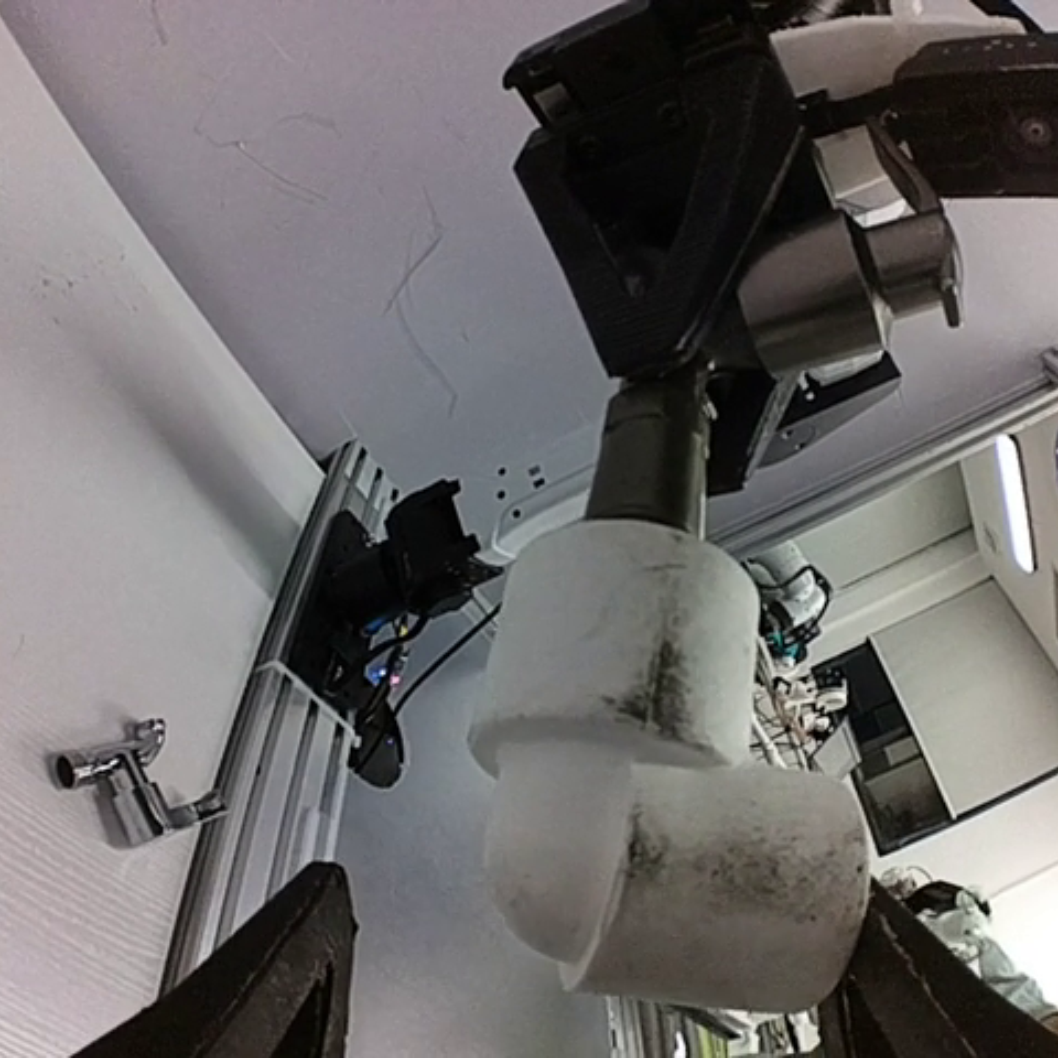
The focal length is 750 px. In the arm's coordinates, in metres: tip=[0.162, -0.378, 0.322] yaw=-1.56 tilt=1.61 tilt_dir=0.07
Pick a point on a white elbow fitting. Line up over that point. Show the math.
White elbow fitting: pixel (655, 770)
Going straight down, the gripper lands at: (593, 896)
Offset right in the picture ≈ -0.019 m (measured parallel to the ground, though from here the point appears right of the landing spot)
Offset up in the picture ≈ -0.002 m
Picture right, in the arm's axes = (cos(yaw), sin(yaw)) = (cos(-1.56), sin(-1.56)) = (0.011, -1.000)
Picture up, in the arm's axes = (-sin(yaw), cos(yaw)) = (1.000, 0.011)
Move = offset right * picture right + offset up * picture up = -0.019 * (0.011, -1.000) + (-0.002) * (1.000, 0.011) = (-0.002, 0.019) m
Goal = tip + move = (0.162, -0.378) + (-0.002, 0.019) = (0.160, -0.359) m
Length of the move = sqrt((-0.002)^2 + 0.019^2) = 0.019 m
Already lined up (within 0.02 m)? 0.019 < 0.02, so yes
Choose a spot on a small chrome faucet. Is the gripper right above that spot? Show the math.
Small chrome faucet: pixel (124, 783)
Going straight down, the gripper lands at: (593, 896)
Offset right in the picture ≈ 0.024 m (measured parallel to the ground, though from here the point appears left of the landing spot)
Offset up in the picture ≈ 0.182 m
Picture right, in the arm's axes = (cos(yaw), sin(yaw)) = (cos(-1.56), sin(-1.56)) = (0.011, -1.000)
Picture up, in the arm's axes = (-sin(yaw), cos(yaw)) = (1.000, 0.011)
Move = offset right * picture right + offset up * picture up = 0.024 * (0.011, -1.000) + 0.182 * (1.000, 0.011) = (0.182, -0.022) m
Goal = tip + move = (0.162, -0.378) + (0.182, -0.022) = (0.344, -0.400) m
Length of the move = sqrt(0.182^2 + (-0.022)^2) = 0.183 m
Lined up (within 0.02 m)? 0.183 >= 0.02, so no
